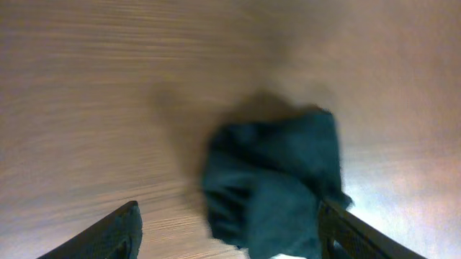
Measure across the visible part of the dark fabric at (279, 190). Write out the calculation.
Actual size ≈ 16.0 cm
Edges: (207, 202), (341, 180)
Apparent size = √((341 - 207)² + (202 - 180)²) = 136 px
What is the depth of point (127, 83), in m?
0.246
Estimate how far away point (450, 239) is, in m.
0.394
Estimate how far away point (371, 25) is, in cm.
33.4
